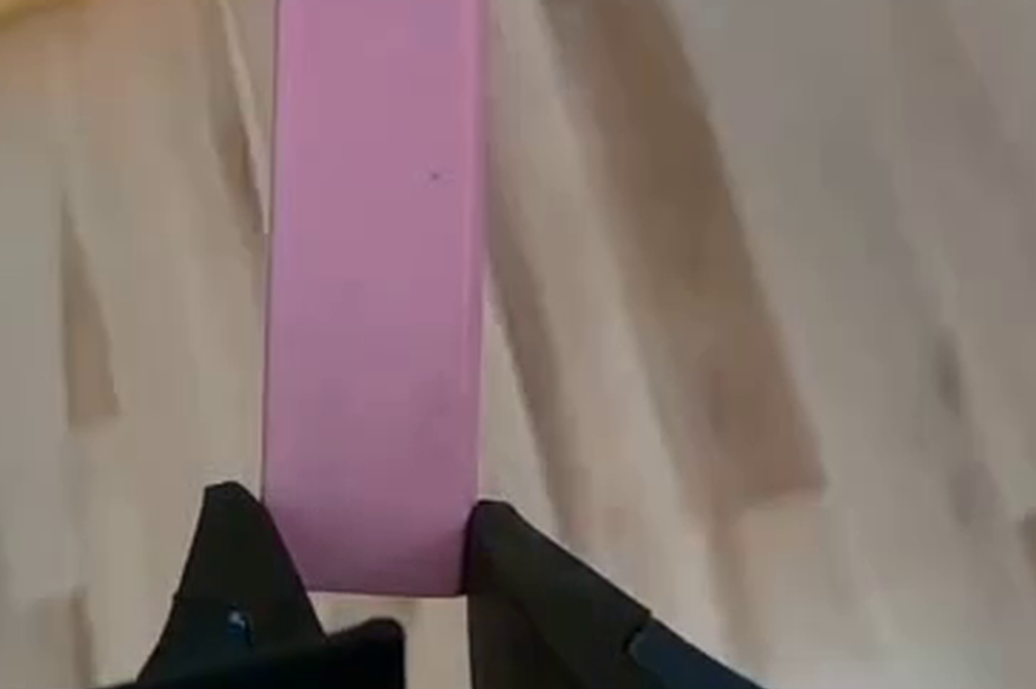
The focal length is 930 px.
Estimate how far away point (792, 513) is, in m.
0.286
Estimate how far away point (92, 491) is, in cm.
41.8
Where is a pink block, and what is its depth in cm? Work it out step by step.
Location: (379, 15)
Opposite edges: (272, 262), (483, 269)
Span in pixels = sqrt((483 - 272)^2 + (269 - 262)^2) = 211 px
Actual span: about 2.4 cm
Depth = focal length * actual span / span in pixels = 930 * 2.4 / 211 = 10.6 cm
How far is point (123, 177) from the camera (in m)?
0.423
